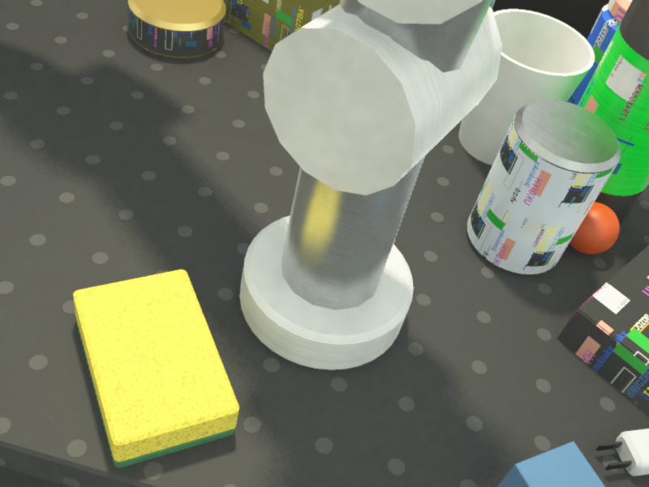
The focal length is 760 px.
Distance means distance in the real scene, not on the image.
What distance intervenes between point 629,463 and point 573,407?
0.048 meters

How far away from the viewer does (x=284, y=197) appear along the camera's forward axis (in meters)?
0.574

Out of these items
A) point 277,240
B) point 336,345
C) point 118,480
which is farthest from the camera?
point 277,240

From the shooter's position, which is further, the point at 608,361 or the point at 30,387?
the point at 608,361

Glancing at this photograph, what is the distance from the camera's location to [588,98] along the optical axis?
1.844ft

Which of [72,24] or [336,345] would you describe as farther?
[72,24]

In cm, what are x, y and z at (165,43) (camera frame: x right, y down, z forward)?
(-13.7, -17.1, 65.2)

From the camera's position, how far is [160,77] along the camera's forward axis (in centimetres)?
64.6

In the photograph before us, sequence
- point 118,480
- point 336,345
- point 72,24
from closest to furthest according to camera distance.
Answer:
point 118,480, point 336,345, point 72,24

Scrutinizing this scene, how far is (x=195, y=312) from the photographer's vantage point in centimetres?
45.3

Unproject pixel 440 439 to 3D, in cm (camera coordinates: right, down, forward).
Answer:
(7.0, 11.8, 45.7)

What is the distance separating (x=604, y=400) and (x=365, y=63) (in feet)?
0.985

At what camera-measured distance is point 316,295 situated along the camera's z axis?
1.499 ft

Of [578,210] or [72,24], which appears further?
[72,24]

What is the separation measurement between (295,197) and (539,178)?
0.551 ft

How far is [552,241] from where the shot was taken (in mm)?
533

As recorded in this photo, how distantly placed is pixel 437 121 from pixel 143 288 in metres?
0.212

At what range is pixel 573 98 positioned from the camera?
0.703 metres

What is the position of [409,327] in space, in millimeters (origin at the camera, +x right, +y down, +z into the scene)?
(57, 56, 511)

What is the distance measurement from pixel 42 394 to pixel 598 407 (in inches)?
13.53

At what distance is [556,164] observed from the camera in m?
0.485

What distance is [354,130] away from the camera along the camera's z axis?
0.348 m

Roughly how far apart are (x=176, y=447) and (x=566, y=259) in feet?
1.082
